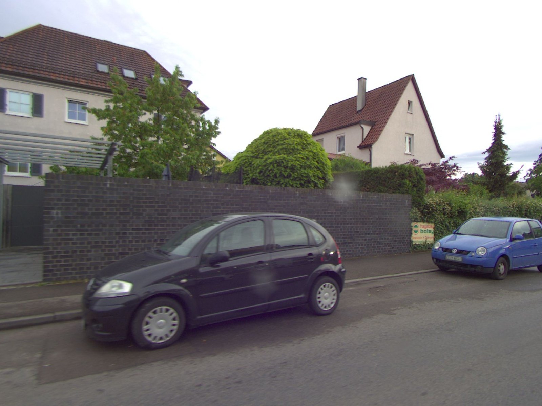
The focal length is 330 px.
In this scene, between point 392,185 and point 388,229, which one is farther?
point 392,185

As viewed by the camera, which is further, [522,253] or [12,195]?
[12,195]

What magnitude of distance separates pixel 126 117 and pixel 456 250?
1329 centimetres

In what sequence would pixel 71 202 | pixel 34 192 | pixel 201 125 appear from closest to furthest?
pixel 71 202, pixel 34 192, pixel 201 125

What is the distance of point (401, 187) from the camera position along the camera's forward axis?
11.5 metres

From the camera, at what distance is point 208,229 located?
14.0ft

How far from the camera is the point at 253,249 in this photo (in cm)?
449

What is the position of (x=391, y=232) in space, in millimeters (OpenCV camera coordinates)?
(3962, 923, 10966)

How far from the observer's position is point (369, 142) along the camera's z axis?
2186 centimetres

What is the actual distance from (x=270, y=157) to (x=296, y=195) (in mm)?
1619

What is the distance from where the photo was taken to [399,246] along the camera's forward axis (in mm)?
11227

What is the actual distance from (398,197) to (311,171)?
10.8ft

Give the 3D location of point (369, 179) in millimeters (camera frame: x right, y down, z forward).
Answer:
(3751, -846, 12687)

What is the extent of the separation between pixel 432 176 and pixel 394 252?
6604 millimetres

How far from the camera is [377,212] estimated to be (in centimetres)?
1055

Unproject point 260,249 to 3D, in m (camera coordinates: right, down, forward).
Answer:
(-0.14, 0.62, 4.59)

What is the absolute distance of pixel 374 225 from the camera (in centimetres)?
1059

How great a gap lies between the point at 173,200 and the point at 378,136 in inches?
715

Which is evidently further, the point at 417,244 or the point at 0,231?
the point at 417,244

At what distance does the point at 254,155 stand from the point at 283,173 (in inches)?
51.4

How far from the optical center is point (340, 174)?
1384cm

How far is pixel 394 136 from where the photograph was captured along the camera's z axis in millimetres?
23164

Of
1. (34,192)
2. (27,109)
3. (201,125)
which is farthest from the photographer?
(27,109)
